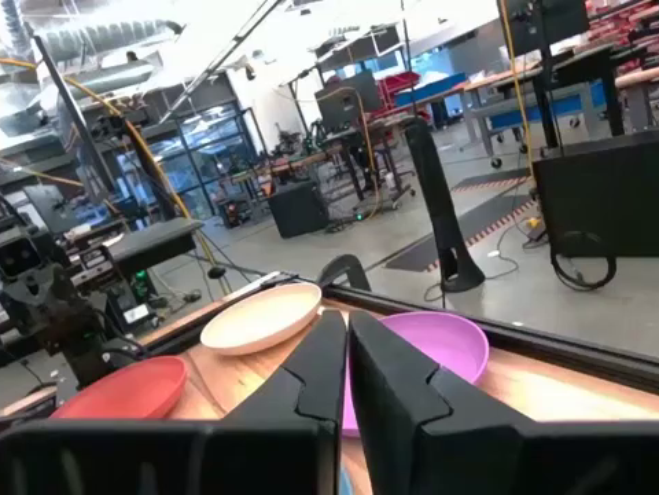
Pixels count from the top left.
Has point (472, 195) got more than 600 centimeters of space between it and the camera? No.
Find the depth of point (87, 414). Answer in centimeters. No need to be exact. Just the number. 57
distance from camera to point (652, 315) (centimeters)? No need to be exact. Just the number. 175
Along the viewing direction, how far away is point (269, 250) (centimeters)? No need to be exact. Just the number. 493
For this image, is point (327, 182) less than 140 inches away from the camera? No.
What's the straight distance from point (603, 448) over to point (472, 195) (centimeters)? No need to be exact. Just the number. 454
